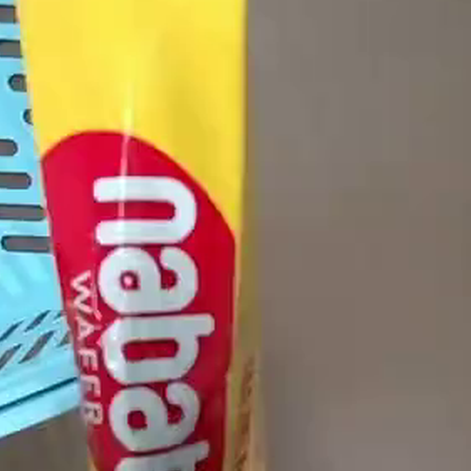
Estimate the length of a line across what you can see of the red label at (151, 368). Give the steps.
Physical size ≈ 2.1 cm
Edges: (80, 381), (231, 355)
Size in the image = sqrt((231 - 80)^2 + (381 - 355)^2) = 153 px
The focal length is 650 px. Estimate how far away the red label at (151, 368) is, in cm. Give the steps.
Depth = focal length * physical size / size in the image = 650 * 2.1 / 153 = 8.9 cm
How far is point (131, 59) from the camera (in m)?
0.077
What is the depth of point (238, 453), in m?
0.123
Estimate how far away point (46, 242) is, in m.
0.421
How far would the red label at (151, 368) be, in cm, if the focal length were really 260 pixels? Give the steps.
Depth = focal length * physical size / size in the image = 260 * 2.1 / 153 = 3.6 cm
